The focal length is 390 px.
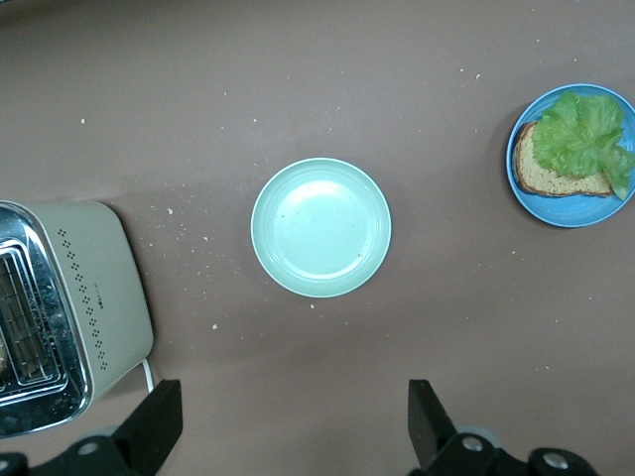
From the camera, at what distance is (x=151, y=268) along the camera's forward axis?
0.567 meters

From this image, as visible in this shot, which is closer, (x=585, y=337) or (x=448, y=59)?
(x=448, y=59)

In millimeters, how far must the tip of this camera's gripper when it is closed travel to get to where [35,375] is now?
377

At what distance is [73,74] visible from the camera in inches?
21.10

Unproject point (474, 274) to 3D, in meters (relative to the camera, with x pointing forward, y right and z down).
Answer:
(0.573, 0.230, 0.048)

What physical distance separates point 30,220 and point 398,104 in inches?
18.44

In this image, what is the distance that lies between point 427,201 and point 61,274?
465 mm

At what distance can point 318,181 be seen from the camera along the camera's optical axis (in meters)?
0.548

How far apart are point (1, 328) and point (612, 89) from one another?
0.821 m

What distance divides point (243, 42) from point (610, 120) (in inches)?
20.32

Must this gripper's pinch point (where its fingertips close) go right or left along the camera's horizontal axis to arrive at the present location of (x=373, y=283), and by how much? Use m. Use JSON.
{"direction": "right", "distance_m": 0.089}

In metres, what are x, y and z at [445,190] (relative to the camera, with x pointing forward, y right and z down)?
(0.560, 0.183, -0.075)

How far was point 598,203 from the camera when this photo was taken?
1.801 feet

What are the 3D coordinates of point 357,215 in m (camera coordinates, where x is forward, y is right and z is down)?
(0.553, 0.053, -0.038)

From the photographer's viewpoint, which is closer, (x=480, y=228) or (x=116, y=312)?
(x=116, y=312)

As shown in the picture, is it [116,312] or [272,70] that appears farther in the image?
[272,70]

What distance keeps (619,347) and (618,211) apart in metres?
0.210

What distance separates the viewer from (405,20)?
0.533 meters

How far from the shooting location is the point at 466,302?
1.895 feet

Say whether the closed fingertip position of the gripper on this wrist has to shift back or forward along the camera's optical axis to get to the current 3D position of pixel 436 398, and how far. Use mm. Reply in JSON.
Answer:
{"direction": "back", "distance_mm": 34}

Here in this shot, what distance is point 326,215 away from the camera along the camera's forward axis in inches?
21.83

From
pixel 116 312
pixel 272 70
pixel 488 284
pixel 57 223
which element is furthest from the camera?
pixel 488 284

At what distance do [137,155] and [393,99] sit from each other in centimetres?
37.5

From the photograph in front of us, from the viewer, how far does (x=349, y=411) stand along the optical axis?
0.595 metres

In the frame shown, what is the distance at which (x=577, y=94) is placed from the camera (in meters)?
0.537

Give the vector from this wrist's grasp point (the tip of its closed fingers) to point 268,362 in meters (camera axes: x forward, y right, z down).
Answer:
(0.421, -0.069, 0.121)

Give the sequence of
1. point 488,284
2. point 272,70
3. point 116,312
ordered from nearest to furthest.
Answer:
point 116,312
point 272,70
point 488,284
